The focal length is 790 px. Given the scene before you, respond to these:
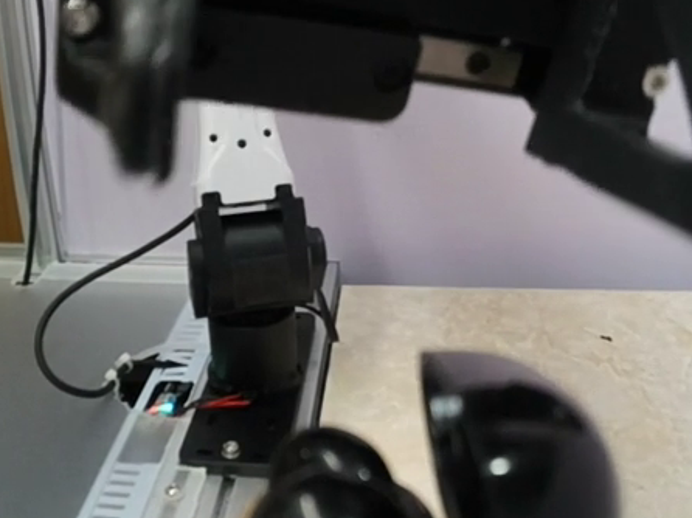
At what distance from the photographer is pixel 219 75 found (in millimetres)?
149

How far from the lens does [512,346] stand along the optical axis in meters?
0.627

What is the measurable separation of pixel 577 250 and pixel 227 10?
66.1 centimetres

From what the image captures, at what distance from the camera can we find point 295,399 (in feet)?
1.796

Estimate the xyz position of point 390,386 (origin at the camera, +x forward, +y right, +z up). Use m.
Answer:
(0.578, 0.033, -0.094)

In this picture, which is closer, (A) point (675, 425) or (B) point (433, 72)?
(B) point (433, 72)

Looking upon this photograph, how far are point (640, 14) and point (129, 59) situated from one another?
9.9cm

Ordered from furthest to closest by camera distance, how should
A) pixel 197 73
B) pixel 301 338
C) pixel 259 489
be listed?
1. pixel 301 338
2. pixel 259 489
3. pixel 197 73

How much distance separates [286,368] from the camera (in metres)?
0.549

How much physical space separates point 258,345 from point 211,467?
0.089 metres

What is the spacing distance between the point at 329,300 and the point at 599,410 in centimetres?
25.7

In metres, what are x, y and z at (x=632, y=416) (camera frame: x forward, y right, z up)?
(0.538, 0.202, -0.111)

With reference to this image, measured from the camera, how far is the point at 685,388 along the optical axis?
1.860 feet

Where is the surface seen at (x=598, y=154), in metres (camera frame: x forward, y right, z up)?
(0.138, 0.045, 0.019)

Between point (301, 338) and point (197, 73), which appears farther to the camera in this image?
point (301, 338)

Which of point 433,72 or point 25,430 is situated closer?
point 433,72

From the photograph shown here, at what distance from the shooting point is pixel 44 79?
673 mm

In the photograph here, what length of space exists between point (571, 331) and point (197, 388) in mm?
308

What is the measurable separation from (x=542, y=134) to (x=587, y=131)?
0.020 metres

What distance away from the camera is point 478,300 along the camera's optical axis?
0.700m

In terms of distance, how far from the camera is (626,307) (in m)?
0.681

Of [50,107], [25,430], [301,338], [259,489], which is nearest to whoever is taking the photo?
[259,489]

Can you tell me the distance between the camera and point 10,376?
0.585 meters
